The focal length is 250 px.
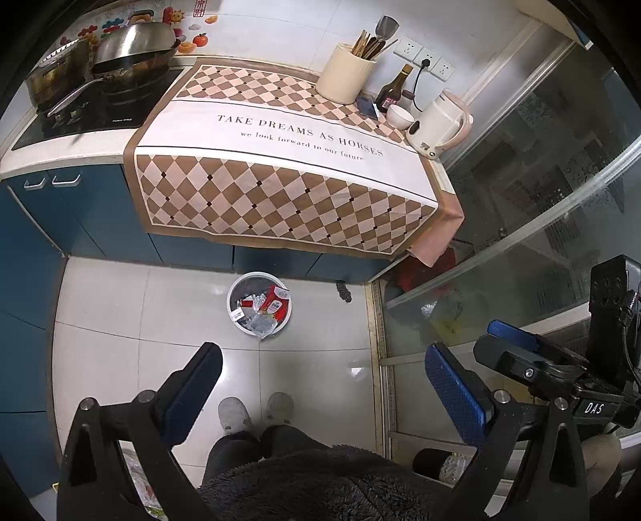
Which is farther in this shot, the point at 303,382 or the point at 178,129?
the point at 303,382

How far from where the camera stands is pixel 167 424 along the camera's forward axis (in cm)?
6.1

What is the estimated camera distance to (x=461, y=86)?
683 millimetres

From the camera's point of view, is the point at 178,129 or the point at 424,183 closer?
the point at 178,129

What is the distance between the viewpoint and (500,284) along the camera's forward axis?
0.659 meters

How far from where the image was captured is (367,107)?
753 millimetres

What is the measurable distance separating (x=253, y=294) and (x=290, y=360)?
1.169 ft

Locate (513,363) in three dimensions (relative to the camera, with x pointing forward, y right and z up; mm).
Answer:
(96, 104, -49)

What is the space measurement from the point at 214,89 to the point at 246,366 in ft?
3.610

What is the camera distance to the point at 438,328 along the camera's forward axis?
0.938 metres

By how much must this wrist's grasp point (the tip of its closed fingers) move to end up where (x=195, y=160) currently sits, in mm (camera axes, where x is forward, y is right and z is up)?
(315, -275, 281)

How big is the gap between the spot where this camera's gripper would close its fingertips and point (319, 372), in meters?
1.097

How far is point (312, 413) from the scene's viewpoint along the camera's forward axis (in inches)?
40.84

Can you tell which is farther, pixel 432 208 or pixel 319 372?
pixel 319 372

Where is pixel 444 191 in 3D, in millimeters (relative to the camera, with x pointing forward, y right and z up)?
(700, 401, 267)

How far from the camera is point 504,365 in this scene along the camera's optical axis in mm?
101

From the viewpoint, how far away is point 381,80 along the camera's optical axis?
2.399 ft

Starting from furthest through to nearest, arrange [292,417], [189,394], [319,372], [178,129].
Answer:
1. [319,372]
2. [292,417]
3. [178,129]
4. [189,394]

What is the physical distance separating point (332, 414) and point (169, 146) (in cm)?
123.9

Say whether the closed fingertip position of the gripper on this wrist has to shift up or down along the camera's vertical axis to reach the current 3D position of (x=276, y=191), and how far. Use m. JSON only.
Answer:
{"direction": "up", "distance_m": 0.232}

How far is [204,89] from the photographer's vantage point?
0.529m

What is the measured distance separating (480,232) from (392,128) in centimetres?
49.8

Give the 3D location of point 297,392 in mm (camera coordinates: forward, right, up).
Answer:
(1057, -110, -560)

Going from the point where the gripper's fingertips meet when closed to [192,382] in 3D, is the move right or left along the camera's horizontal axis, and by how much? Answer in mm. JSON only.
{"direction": "left", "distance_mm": 52}

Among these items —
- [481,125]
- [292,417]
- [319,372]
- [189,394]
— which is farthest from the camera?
[319,372]

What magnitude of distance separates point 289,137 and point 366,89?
536 millimetres

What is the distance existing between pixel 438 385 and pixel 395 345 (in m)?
1.194
